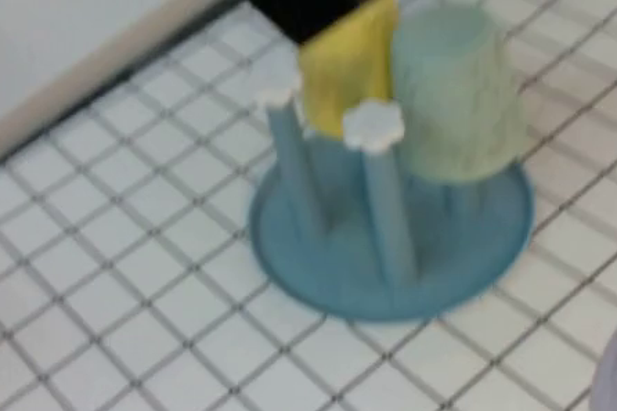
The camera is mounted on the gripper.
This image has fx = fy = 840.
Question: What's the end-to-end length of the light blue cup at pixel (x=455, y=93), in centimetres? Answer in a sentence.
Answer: That's around 9.7cm.

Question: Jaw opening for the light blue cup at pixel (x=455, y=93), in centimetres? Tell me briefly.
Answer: roughly 6.7cm

